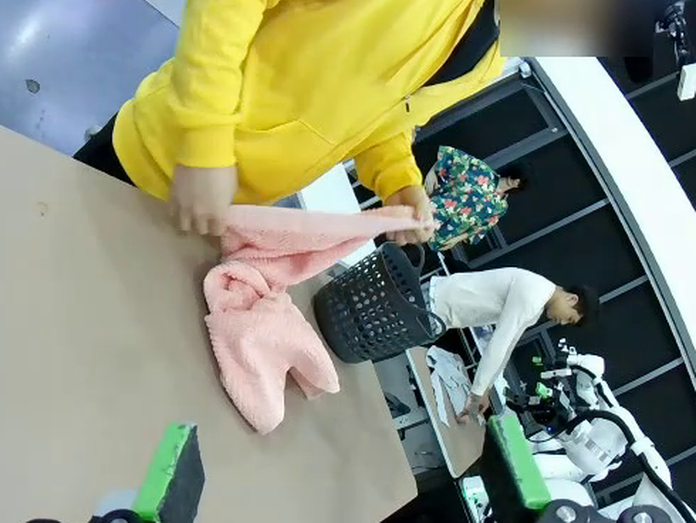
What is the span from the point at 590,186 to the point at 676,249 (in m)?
1.10

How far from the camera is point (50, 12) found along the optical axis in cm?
204.5

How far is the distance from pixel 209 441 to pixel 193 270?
26.9cm

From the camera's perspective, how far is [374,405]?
1.19 metres

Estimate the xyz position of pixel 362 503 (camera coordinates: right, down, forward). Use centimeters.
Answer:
(2.9, 45.7, 90.1)

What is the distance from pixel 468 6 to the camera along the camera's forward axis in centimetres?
76.5

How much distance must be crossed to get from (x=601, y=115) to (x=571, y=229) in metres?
1.20

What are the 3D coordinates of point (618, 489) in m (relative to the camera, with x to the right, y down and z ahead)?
(2.332, 1.923, 3.684)

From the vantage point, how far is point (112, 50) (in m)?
2.44

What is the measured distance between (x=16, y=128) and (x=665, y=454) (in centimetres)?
525.8

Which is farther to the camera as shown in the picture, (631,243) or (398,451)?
(631,243)

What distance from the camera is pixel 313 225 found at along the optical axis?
782mm

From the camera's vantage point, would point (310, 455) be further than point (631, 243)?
No

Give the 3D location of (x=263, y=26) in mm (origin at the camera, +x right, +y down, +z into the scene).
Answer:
(-126, -355, 715)

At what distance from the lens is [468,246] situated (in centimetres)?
512.8

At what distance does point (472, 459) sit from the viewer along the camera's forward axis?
2.23 metres

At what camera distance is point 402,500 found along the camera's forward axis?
1.07 metres

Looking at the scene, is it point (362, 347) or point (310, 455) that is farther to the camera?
point (362, 347)

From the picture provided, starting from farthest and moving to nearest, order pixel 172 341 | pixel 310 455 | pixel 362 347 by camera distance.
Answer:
pixel 362 347 → pixel 310 455 → pixel 172 341

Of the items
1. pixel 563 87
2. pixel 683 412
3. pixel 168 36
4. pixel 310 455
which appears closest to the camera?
pixel 310 455

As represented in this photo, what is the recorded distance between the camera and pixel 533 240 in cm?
486.5

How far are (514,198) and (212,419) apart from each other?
484.0cm

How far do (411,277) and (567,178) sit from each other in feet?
13.96
